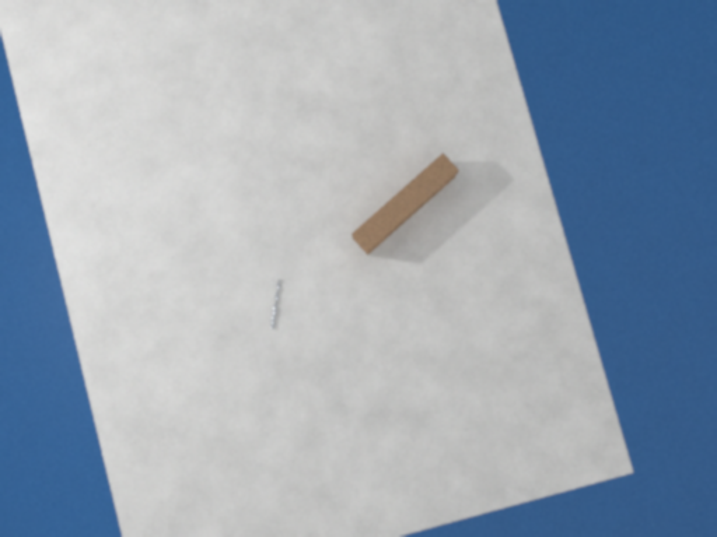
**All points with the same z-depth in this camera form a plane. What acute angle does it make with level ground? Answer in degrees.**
approximately 4 degrees

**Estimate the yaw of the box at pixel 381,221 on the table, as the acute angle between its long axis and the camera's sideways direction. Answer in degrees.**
approximately 42 degrees

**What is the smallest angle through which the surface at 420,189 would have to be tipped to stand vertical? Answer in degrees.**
approximately 89 degrees

